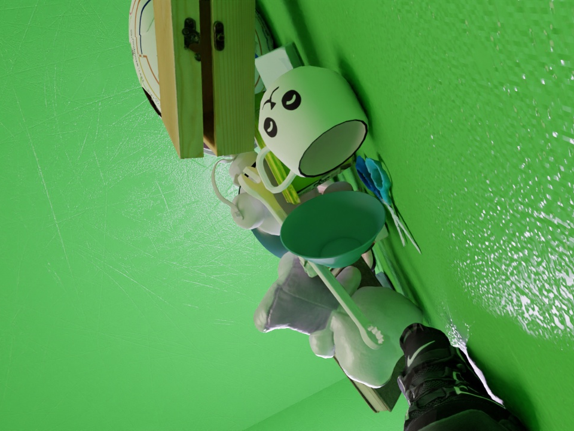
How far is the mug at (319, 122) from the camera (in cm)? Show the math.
Edges: (311, 65), (311, 177)
Actual span across the view ~ 9.9 cm
Span in the image = 177 - 65 = 112 px
Focal length ~ 550 px
Distance from the camera = focal length * actual span / span in the image = 550 * 9.9 / 112 = 48.6 cm
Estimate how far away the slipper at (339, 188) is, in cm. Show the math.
Edges: (320, 185), (374, 265)
Actual span across the view ~ 16.3 cm
Span in the image = sqrt((374 - 320)**2 + (265 - 185)**2) = 97 px
Distance from the camera = focal length * actual span / span in the image = 550 * 16.3 / 97 = 92.4 cm
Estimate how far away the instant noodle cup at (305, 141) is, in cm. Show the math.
Edges: (279, 79), (279, 193)
Actual span across the view ~ 13.8 cm
Span in the image = 193 - 79 = 114 px
Distance from the camera = focal length * actual span / span in the image = 550 * 13.8 / 114 = 66.6 cm
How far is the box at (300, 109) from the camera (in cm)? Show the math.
Edges: (284, 46), (283, 187)
Actual span across the view ~ 20.0 cm
Span in the image = sqrt((284 - 283)**2 + (187 - 46)**2) = 141 px
Distance from the camera = focal length * actual span / span in the image = 550 * 20.0 / 141 = 78.0 cm
